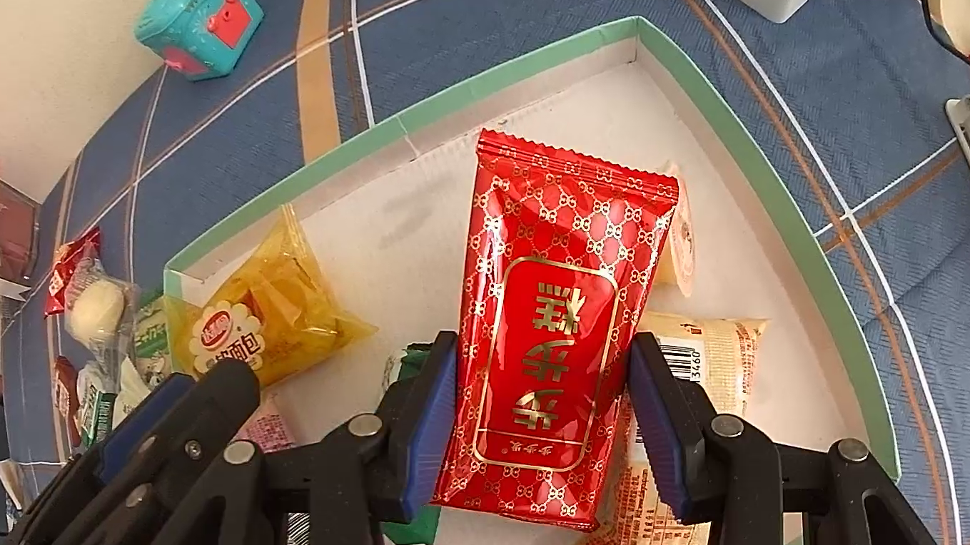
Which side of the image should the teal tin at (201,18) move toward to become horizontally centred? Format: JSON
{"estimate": "right"}

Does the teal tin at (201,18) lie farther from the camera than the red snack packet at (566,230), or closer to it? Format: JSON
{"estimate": "farther"}

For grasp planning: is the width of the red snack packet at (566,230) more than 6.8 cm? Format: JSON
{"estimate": false}

